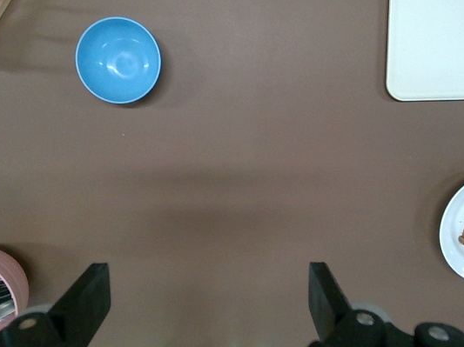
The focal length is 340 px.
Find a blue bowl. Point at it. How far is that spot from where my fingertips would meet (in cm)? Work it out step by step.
Where the fingertips would meet: at (210, 269), depth ≈ 16.4 cm
Blue bowl: at (118, 59), depth ≈ 56.6 cm
Ahead = object depth − fingertip depth = 56.6 − 16.4 = 40.2 cm
Right of the fingertips ≈ -18.0 cm
Down from the fingertips ≈ -20.2 cm
Total distance = √(ahead² + right² + down²) = √(40.2² + (-18.0)² + (-20.2)²) = 48.5 cm
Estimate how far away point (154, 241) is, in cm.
62.9
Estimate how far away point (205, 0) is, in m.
0.570
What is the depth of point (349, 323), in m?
0.102
